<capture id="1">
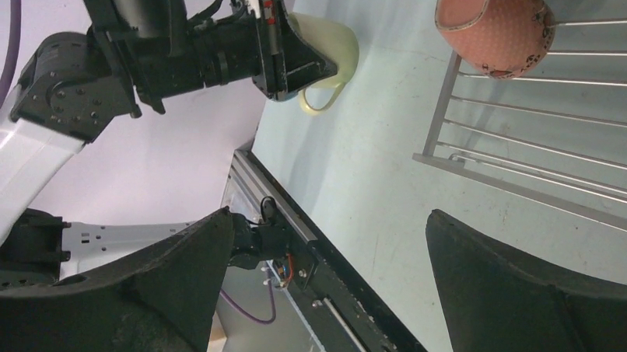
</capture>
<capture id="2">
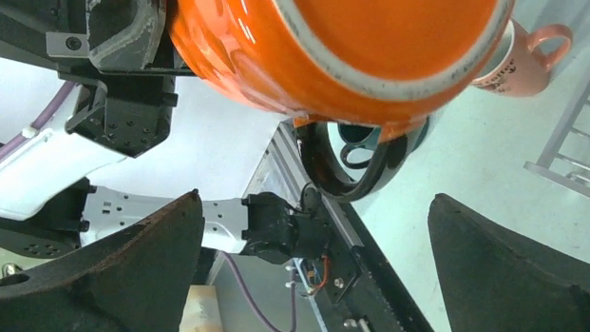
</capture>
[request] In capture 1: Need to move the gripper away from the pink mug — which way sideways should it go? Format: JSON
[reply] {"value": "left"}
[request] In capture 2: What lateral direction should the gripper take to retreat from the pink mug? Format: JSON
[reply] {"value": "left"}
